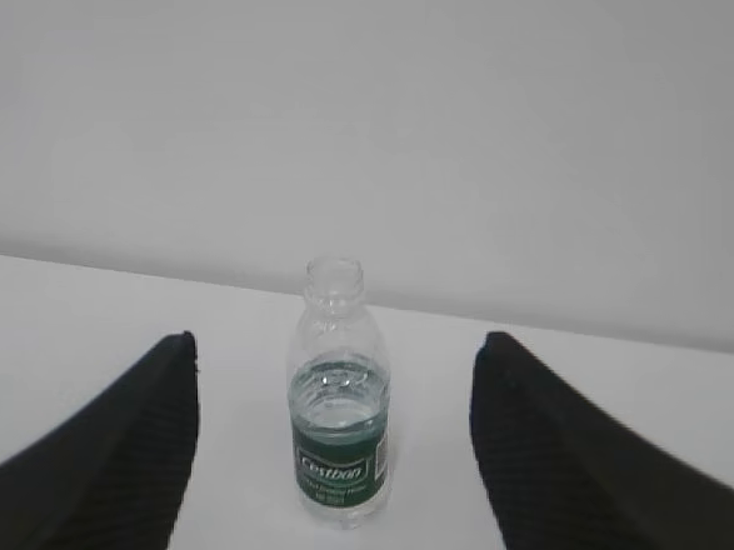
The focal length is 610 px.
Aligning with the bottle located at column 340, row 451. Lateral correction? Vertical correction in centimetres? Just the number. Positive means right and down.
Answer:
0.8, 17.9
If we only count the gripper's forward direction, how far is the bottle located at column 340, row 451 from the fingertips in centimetres? Just the number.
Answer:
15.7
